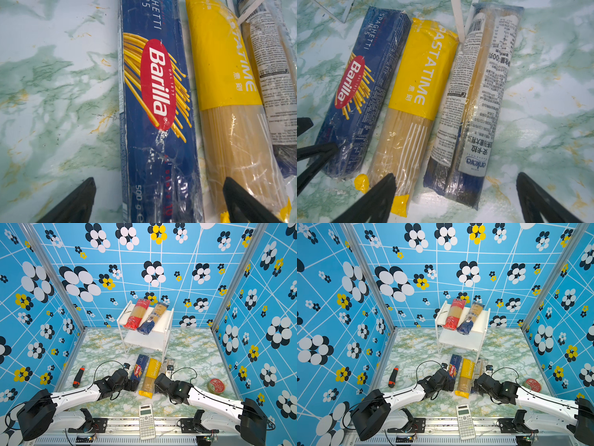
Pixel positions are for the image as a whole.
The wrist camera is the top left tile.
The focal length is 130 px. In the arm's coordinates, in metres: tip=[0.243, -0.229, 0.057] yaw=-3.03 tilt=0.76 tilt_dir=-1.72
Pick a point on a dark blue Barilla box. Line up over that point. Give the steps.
Dark blue Barilla box: pixel (156, 113)
Spot straight below the gripper: (155, 182)
Gap right in the image ≈ -0.001 m
Gap up in the image ≈ 0.049 m
Image right, in the arm's axes = (cos(yaw), sin(yaw)) = (cos(-3.03), sin(-3.03)) = (-0.994, -0.111)
Image up, in the arm's axes = (-sin(yaw), cos(yaw)) = (0.111, -0.994)
Move = gap right × image right + gap up × image up = -0.001 × (-0.994, -0.111) + 0.049 × (0.111, -0.994) = (0.006, -0.049) m
New position = tip + move = (0.243, -0.229) + (0.006, -0.049) = (0.249, -0.278) m
Distance to move = √(0.006² + (-0.049)²) = 0.049 m
Already lined up (within 0.02 m)? 0.049 ≥ 0.02, so no
